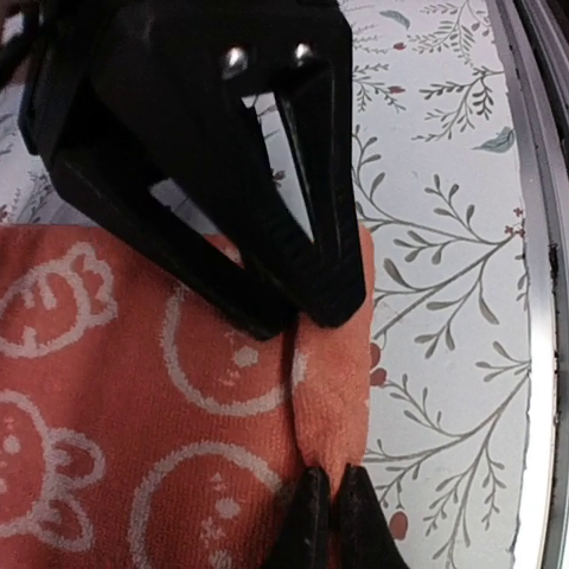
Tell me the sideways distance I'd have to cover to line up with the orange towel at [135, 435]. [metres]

left by 0.06 metres

